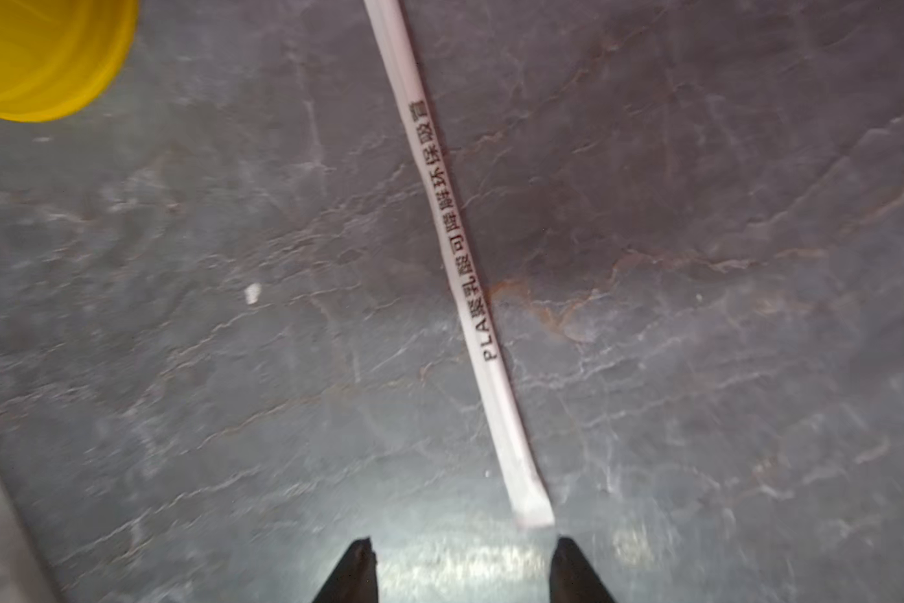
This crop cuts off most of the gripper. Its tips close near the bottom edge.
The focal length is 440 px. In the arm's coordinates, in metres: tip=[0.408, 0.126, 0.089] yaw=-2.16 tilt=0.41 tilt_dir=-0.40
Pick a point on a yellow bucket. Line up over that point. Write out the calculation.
Yellow bucket: pixel (0, 24)
Going straight down, the gripper lands at: (477, 446)
Error right in the image ≈ -0.141 m
Error up in the image ≈ 0.130 m
Image right, in the arm's axes = (cos(yaw), sin(yaw)) = (cos(-2.16), sin(-2.16)) = (-0.556, -0.831)
Image up, in the arm's axes = (-sin(yaw), cos(yaw)) = (0.831, -0.556)
Move = error right · image right + error up · image up = -0.141 · (-0.556, -0.831) + 0.130 · (0.831, -0.556) = (0.186, 0.045) m
Goal = tip + move = (0.408, 0.126) + (0.186, 0.045) = (0.594, 0.171) m
Length of the move = √(0.186² + 0.045²) = 0.191 m
Lined up before moving (within 0.02 m)? 0.191 ≥ 0.02, so no
